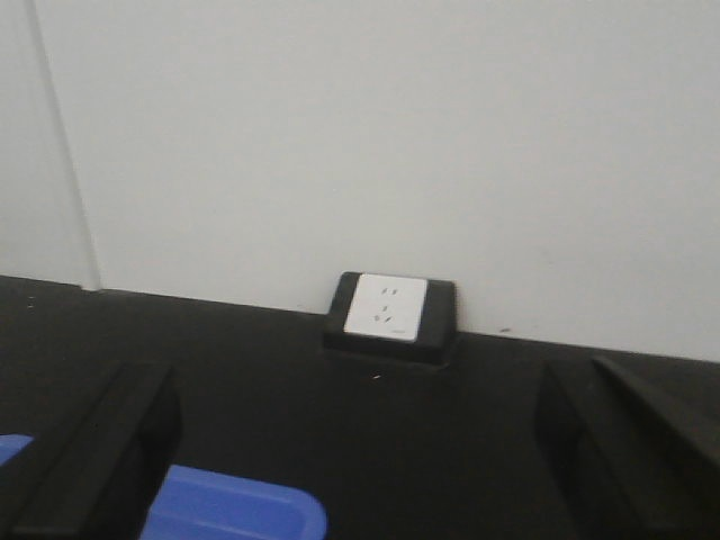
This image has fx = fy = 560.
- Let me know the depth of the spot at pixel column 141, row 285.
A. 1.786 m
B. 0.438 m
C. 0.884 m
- C
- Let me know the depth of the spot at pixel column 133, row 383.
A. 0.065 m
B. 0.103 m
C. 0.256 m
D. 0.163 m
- B
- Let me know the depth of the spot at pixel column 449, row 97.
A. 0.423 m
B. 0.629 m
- B
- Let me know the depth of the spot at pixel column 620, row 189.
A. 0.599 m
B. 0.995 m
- A
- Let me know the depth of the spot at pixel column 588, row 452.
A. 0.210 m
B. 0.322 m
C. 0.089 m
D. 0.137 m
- C
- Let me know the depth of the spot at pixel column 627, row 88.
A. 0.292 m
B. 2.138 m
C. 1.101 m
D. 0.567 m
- D
